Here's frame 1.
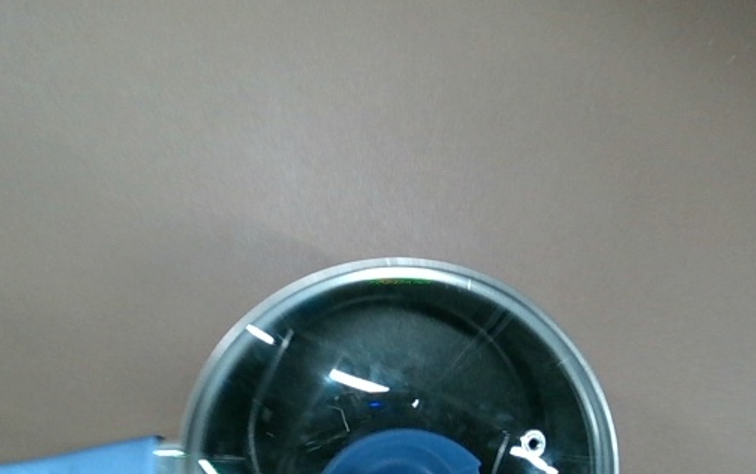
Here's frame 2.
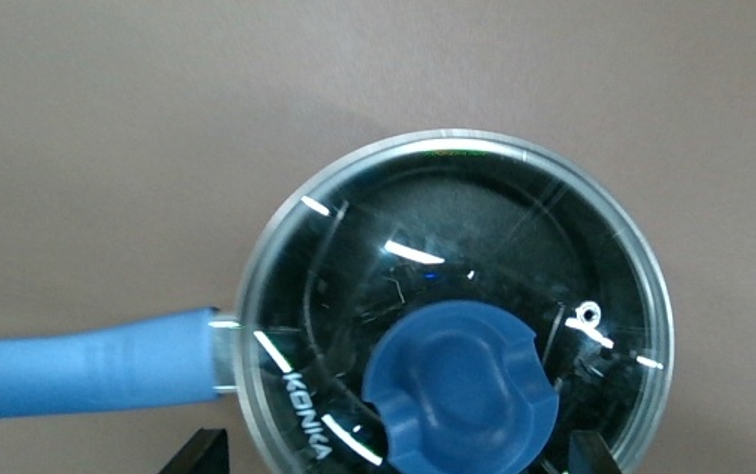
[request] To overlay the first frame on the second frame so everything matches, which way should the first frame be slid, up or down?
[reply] up
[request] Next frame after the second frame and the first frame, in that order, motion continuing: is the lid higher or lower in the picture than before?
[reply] lower
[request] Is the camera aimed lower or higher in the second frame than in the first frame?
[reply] lower
